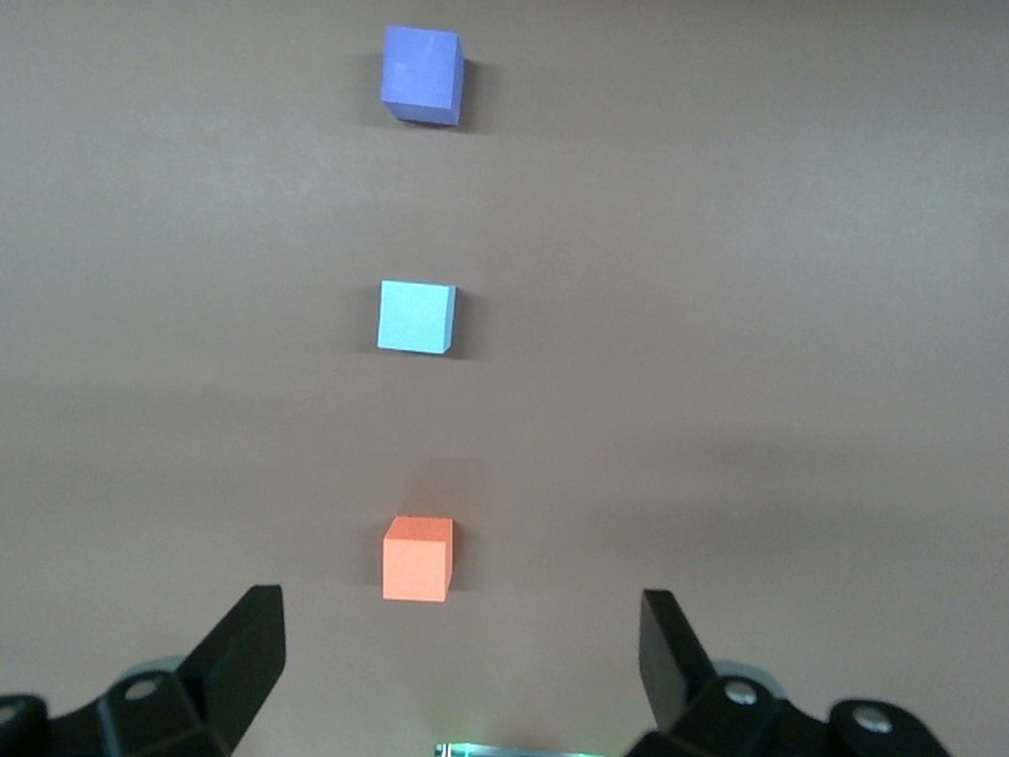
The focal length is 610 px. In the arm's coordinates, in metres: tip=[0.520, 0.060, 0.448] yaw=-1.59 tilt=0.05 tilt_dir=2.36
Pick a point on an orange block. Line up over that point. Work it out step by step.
Orange block: at (418, 543)
Where the gripper would land: (508, 372)
Gap right in the image ~ -0.087 m
Gap up in the image ~ -0.157 m
Image right, in the arm's axes = (cos(yaw), sin(yaw)) = (cos(-1.59), sin(-1.59)) = (-0.019, -1.000)
Image up, in the arm's axes = (-sin(yaw), cos(yaw)) = (1.000, -0.019)
Move = gap right * image right + gap up * image up = -0.087 * (-0.019, -1.000) + (-0.157) * (1.000, -0.019) = (-0.155, 0.090) m
Target = tip + move = (0.520, 0.060) + (-0.155, 0.090) = (0.365, 0.150) m
Length of the move = sqrt((-0.155)**2 + 0.090**2) = 0.179 m
Lined up to begin with (within 0.02 m)? 0.179 >= 0.02, so no
